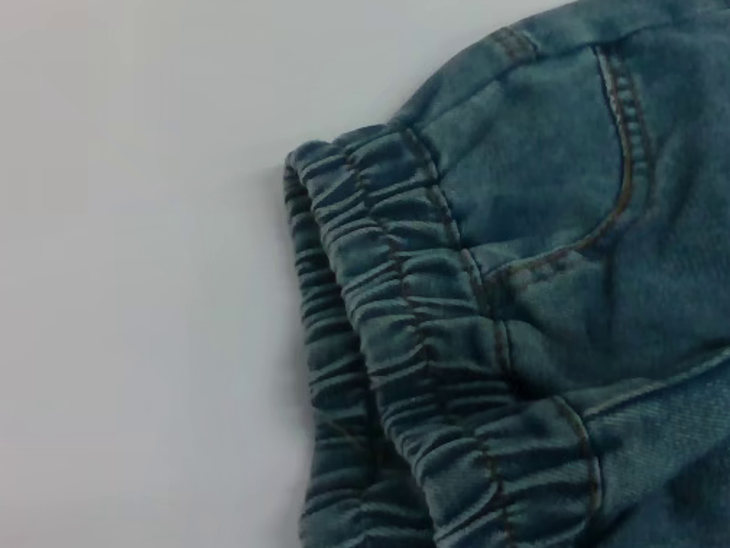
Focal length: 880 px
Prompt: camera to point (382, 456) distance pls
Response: 25.3 centimeters

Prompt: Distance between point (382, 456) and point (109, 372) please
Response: 9.0 centimeters

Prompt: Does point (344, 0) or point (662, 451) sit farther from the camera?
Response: point (344, 0)

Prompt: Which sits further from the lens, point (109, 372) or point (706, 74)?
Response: point (706, 74)

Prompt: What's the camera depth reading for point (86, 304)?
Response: 28.7 centimeters

